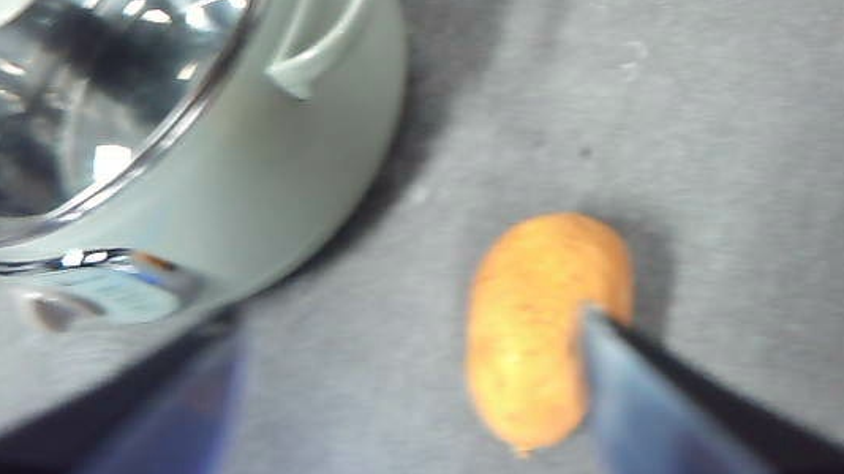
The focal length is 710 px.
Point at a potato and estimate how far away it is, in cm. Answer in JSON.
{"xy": [555, 264], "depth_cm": 27.6}
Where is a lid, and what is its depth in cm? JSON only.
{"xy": [75, 22], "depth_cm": 40.9}
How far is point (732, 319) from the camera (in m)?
0.289
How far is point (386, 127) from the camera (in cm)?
35.9
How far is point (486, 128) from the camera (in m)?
0.370
